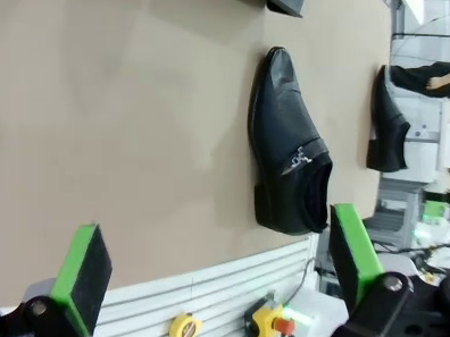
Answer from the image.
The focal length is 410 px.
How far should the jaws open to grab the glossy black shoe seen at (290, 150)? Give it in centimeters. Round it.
~10 centimeters
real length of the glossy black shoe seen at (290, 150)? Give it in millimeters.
~267 millimeters
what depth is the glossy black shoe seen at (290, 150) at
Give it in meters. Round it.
~0.55 meters
